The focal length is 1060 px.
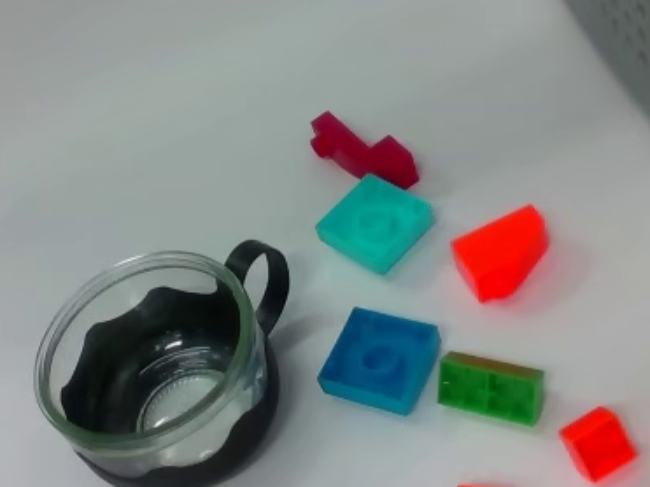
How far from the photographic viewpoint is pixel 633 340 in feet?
1.139

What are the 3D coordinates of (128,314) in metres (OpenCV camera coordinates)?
(-0.068, 0.025, 0.365)

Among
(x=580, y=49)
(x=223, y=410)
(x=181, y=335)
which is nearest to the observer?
(x=223, y=410)

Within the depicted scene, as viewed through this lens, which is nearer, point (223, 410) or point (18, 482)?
point (223, 410)

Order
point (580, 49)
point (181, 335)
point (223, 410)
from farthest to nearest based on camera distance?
point (580, 49) → point (181, 335) → point (223, 410)

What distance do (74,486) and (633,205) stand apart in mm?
219

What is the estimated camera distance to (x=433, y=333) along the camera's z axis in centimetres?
35.6

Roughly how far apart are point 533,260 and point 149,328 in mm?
136

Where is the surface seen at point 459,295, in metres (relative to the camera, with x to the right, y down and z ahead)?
(0.047, 0.018, 0.376)

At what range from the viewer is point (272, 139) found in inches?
17.89

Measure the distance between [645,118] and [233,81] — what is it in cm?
18.3

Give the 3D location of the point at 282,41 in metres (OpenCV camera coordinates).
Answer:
(-0.020, -0.095, 0.497)

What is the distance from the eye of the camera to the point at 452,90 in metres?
0.444

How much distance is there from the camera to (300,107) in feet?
1.520

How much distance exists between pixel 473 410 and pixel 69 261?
0.621 feet

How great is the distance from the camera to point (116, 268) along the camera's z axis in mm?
361

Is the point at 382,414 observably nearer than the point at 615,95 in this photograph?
Yes

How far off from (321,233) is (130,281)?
0.254ft

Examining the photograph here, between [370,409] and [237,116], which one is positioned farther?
[237,116]

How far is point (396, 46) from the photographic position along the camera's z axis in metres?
0.472

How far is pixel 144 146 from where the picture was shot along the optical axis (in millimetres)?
475

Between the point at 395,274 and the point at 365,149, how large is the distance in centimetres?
5.7

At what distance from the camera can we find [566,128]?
0.413m
